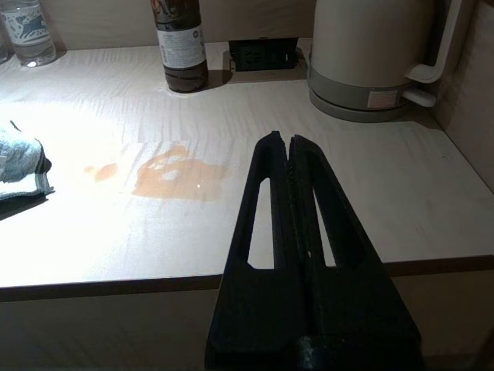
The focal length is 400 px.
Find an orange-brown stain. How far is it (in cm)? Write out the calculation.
Position in the image: (177, 176)
Endpoints: (138, 170), (226, 175)
Size in pixels = sqrt((226 - 138)^2 + (175 - 170)^2) = 88 px
True size: about 10.1 cm
Depth = focal length * true size / size in pixels = 400 * 10.1 / 88 = 45.9 cm
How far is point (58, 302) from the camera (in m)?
0.337
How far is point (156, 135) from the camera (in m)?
0.499
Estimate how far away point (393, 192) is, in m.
0.406
